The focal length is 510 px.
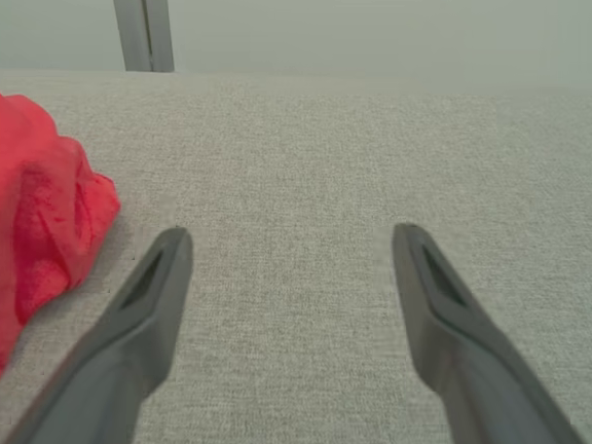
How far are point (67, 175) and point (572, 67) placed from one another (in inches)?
30.68

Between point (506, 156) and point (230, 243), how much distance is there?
0.198 meters

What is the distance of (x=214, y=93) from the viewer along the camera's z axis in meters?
0.404

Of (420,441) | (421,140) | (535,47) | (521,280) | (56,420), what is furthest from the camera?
(535,47)

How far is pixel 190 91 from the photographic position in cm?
40.2

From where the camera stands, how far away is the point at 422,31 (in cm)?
72.4

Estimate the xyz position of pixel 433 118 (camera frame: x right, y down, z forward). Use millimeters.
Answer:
(103, -77, 381)

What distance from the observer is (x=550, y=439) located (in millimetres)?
64

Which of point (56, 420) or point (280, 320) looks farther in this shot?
point (280, 320)

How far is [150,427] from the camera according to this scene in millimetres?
183

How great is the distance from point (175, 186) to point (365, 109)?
0.172 m

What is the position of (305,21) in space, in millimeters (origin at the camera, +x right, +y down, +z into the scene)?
(15, -287, 715)

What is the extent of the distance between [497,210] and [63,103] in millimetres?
308

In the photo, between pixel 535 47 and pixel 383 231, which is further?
pixel 535 47

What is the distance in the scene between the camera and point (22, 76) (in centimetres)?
42.5

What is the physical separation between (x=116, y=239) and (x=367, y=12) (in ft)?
1.909

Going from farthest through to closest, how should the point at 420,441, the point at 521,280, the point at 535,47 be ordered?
1. the point at 535,47
2. the point at 521,280
3. the point at 420,441

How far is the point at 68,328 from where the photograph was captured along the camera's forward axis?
0.688ft

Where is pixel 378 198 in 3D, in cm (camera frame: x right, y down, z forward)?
(4.7, -1.3, 29.0)

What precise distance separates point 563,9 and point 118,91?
24.89 inches

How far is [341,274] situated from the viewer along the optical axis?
0.243m

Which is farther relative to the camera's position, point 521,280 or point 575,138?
point 575,138

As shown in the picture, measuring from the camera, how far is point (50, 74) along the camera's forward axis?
17.30 inches
